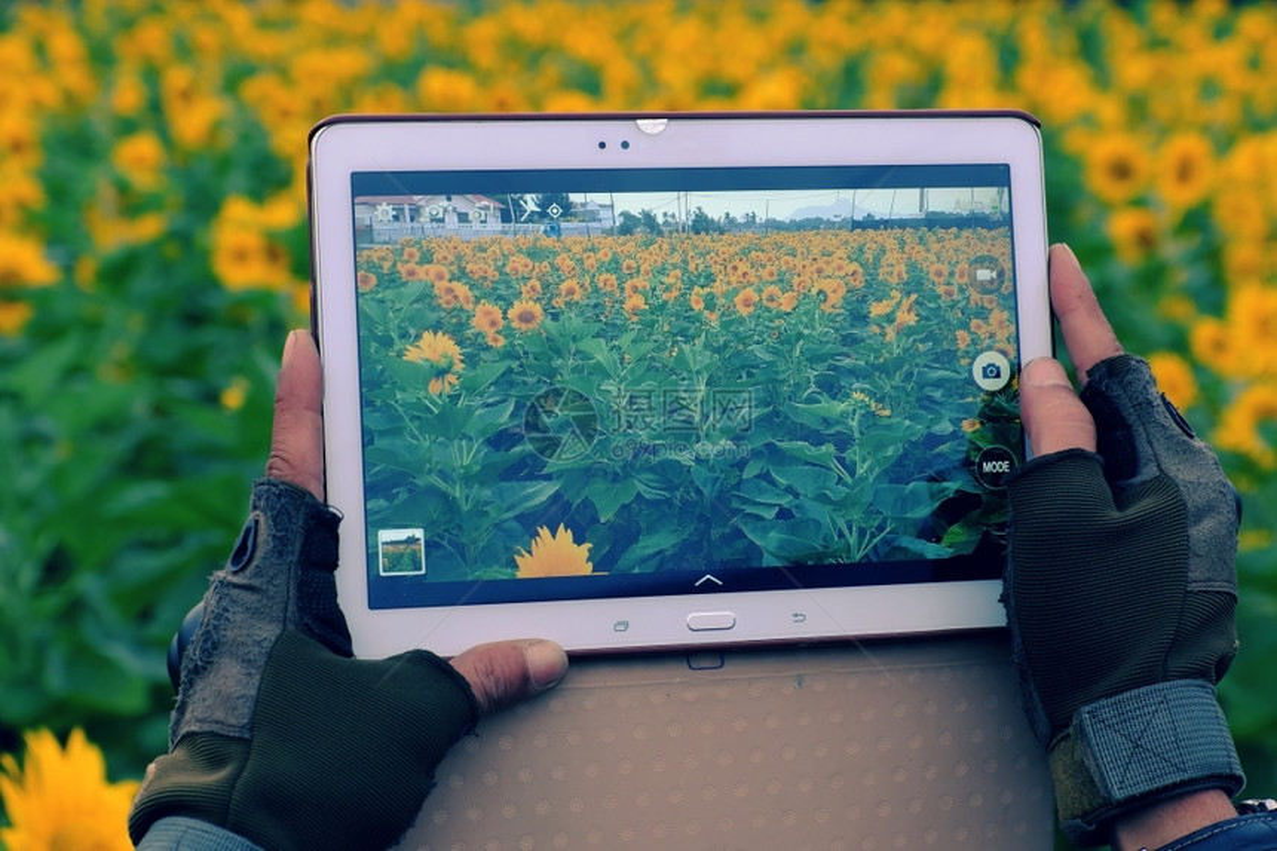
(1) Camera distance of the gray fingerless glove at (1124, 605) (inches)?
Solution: Looks like 23.1in.
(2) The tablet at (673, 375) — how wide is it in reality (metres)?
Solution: About 0.243m, judging by the image.
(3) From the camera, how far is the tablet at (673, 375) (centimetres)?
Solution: 61.3cm from the camera.
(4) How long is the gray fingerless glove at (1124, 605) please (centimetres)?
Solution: It measures roughly 15.8cm.
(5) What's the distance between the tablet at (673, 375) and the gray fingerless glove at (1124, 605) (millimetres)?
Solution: It comes to 166mm.
